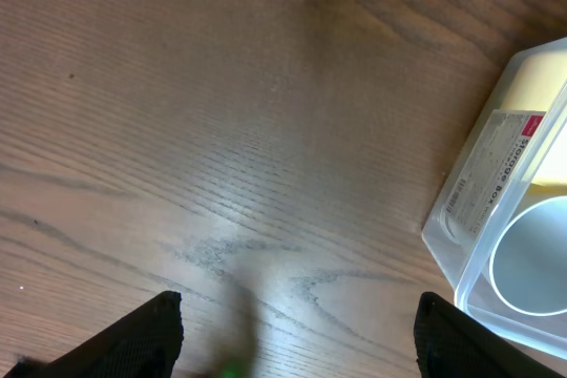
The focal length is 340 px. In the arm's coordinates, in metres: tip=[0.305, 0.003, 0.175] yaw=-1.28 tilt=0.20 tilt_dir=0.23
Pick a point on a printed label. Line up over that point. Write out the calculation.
Printed label: at (511, 126)
Spot straight below the gripper: (289, 172)
Offset right in the picture ≈ 0.137 m
Offset up in the picture ≈ 0.043 m
Picture right, in the arm's axes = (cos(yaw), sin(yaw)) = (cos(-1.28), sin(-1.28)) = (0.287, -0.958)
Picture up, in the arm's axes = (-sin(yaw), cos(yaw)) = (0.958, 0.287)
Move = offset right × picture right + offset up × picture up = 0.137 × (0.287, -0.958) + 0.043 × (0.958, 0.287) = (0.081, -0.119) m
Goal = tip + move = (0.305, 0.003) + (0.081, -0.119) = (0.386, -0.116) m
Distance to move = √(0.081² + (-0.119)²) = 0.144 m
Lined up before the move (within 0.02 m)? 0.144 ≥ 0.02, so no
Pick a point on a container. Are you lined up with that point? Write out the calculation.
Container: at (546, 334)
Spot straight below the gripper: (289, 172)
Offset right in the picture ≈ 0.160 m
Offset up in the picture ≈ -0.081 m
Picture right, in the arm's axes = (cos(yaw), sin(yaw)) = (cos(-1.28), sin(-1.28)) = (0.287, -0.958)
Picture up, in the arm's axes = (-sin(yaw), cos(yaw)) = (0.958, 0.287)
Move = offset right × picture right + offset up × picture up = 0.160 × (0.287, -0.958) + (-0.081) × (0.958, 0.287) = (-0.032, -0.177) m
Goal = tip + move = (0.305, 0.003) + (-0.032, -0.177) = (0.273, -0.174) m
Distance to move = √((-0.032)² + (-0.177)²) = 0.180 m
Lined up (within 0.02 m)? 0.180 ≥ 0.02, so no
